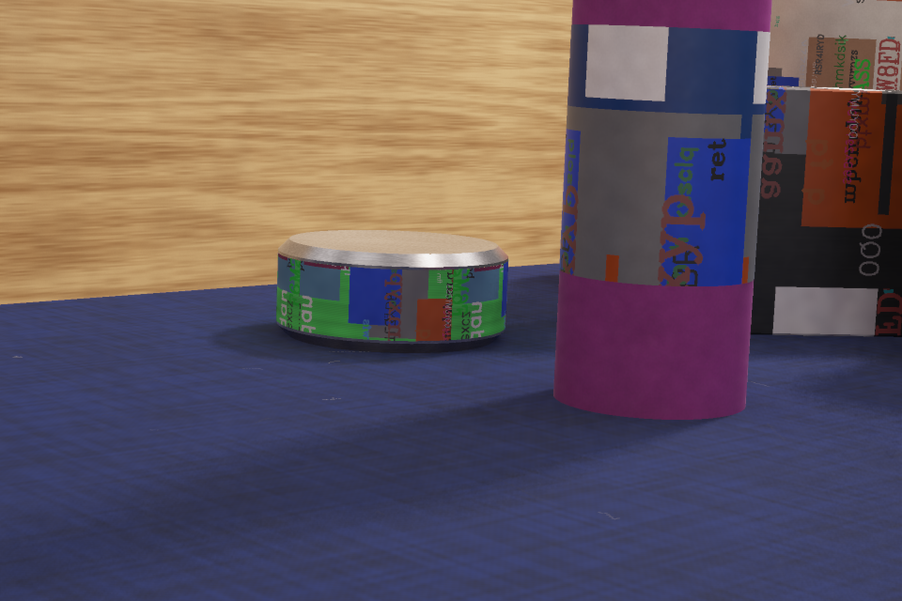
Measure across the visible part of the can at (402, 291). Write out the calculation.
Physical size: about 8.3 cm
Edges: (277, 288), (507, 294)
Size in the image = sqrt((507 - 277)^2 + (294 - 288)^2) = 230 px
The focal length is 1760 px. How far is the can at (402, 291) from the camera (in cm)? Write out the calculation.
Depth = focal length * physical size / size in the image = 1760 * 8.3 / 230 = 63.5 cm
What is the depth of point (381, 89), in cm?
122.6
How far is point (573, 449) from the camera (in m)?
0.479
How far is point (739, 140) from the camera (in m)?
0.518
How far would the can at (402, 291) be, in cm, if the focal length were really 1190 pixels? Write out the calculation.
Depth = focal length * physical size / size in the image = 1190 * 8.3 / 230 = 42.9 cm
